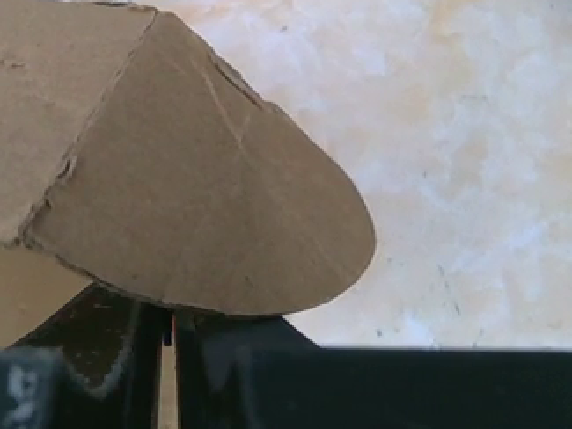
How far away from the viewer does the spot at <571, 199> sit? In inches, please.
14.1 inches
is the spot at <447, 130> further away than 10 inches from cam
yep
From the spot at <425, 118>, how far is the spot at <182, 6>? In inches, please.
5.7 inches
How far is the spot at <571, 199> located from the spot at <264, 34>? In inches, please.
6.9 inches
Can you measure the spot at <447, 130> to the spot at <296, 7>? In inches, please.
4.1 inches
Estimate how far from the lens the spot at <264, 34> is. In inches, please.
14.7 inches
